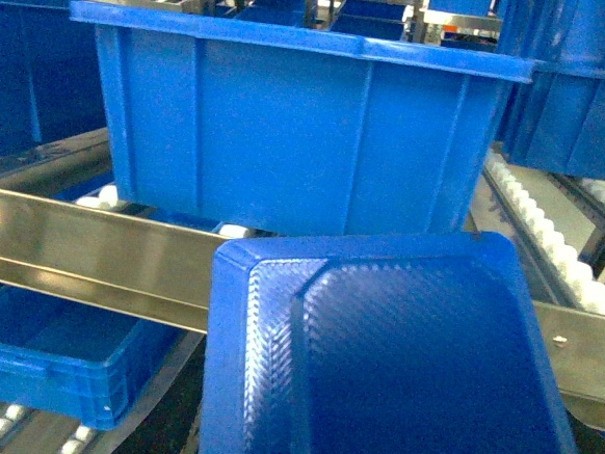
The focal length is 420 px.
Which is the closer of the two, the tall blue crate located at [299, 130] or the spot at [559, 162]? The tall blue crate located at [299, 130].
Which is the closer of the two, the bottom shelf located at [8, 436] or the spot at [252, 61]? The spot at [252, 61].
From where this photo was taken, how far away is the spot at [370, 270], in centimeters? 7.1 centimeters.
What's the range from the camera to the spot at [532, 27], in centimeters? 69.4 centimeters.
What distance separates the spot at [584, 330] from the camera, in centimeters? 29.1 centimeters.
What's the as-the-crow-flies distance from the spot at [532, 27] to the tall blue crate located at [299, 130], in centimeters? 59.5 centimeters.
